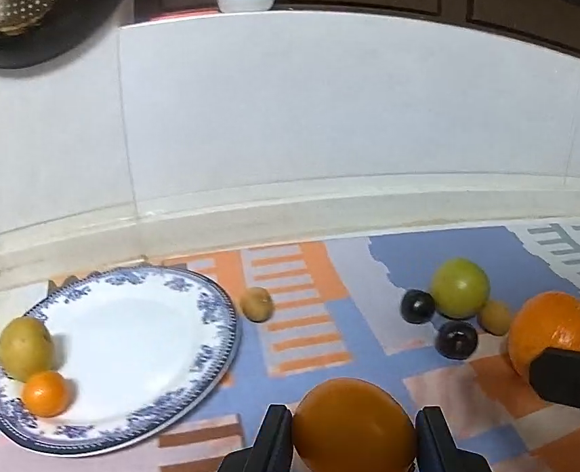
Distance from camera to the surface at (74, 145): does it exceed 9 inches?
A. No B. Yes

B

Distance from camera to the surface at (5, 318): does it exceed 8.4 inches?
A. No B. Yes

B

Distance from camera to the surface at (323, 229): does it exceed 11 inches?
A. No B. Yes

B

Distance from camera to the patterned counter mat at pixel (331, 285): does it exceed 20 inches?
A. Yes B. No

B

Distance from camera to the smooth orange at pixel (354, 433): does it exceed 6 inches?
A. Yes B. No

B

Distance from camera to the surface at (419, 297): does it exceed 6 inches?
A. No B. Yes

B

